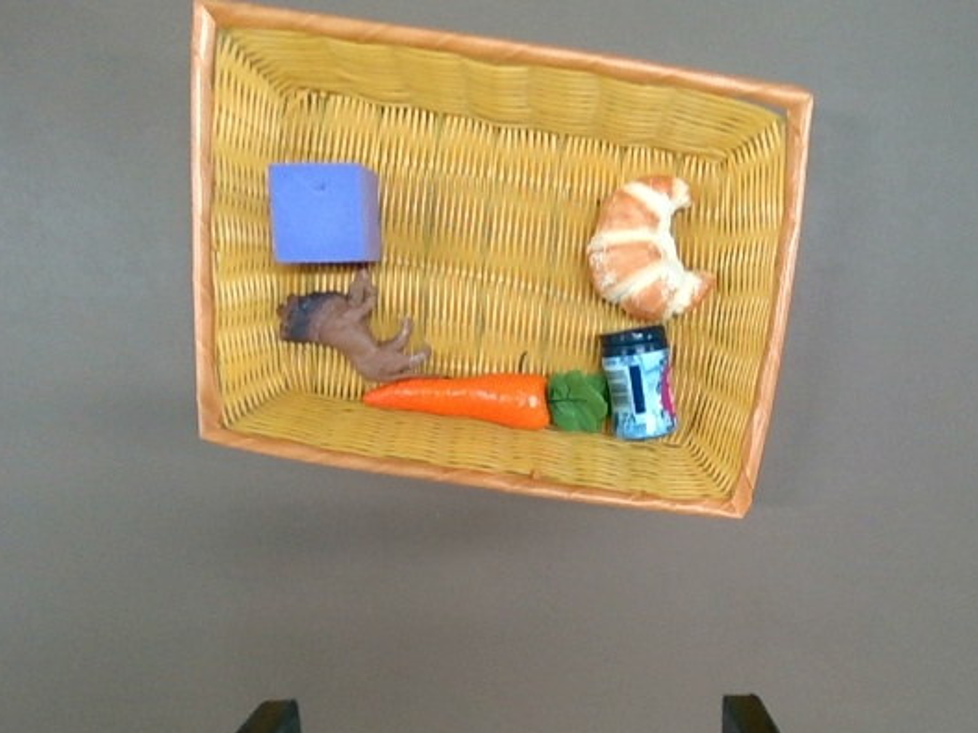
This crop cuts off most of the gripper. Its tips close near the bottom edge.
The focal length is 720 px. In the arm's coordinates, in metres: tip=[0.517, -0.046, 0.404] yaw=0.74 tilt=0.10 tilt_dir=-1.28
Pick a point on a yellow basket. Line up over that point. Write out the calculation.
Yellow basket: pixel (502, 52)
Spot straight below the gripper: (563, 427)
Gap right in the picture ~ -0.034 m
Gap up in the picture ~ 0.243 m
Picture right, in the arm's axes = (cos(yaw), sin(yaw)) = (cos(0.74), sin(0.74)) = (0.738, 0.674)
Picture up, in the arm's axes = (-sin(yaw), cos(yaw)) = (-0.674, 0.738)
Move = gap right * picture right + gap up * picture up = -0.034 * (0.738, 0.674) + 0.243 * (-0.674, 0.738) = (-0.189, 0.156) m
New position = tip + move = (0.517, -0.046) + (-0.189, 0.156) = (0.328, 0.110) m
Length of the move = sqrt((-0.189)**2 + 0.156**2) = 0.245 m
Lined up to begin with (within 0.02 m)? 0.245 >= 0.02, so no
